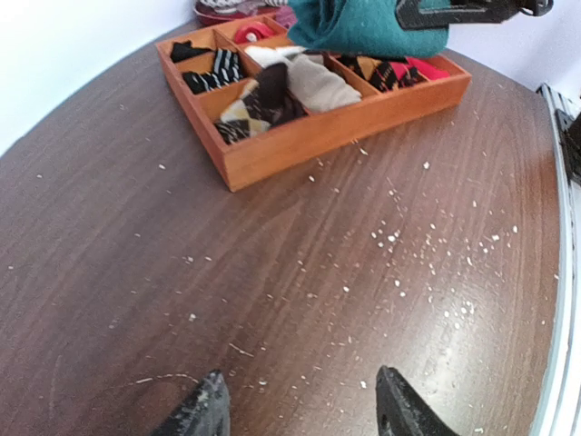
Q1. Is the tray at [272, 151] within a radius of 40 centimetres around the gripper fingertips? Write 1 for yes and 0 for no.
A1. 1

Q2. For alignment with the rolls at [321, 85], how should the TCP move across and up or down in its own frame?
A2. right by 1.7 centimetres; up by 9.5 centimetres

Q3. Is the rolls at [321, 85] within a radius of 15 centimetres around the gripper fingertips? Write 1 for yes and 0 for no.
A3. 0

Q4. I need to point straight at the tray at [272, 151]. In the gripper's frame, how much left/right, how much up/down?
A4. left by 2.6 centimetres; up by 3.8 centimetres

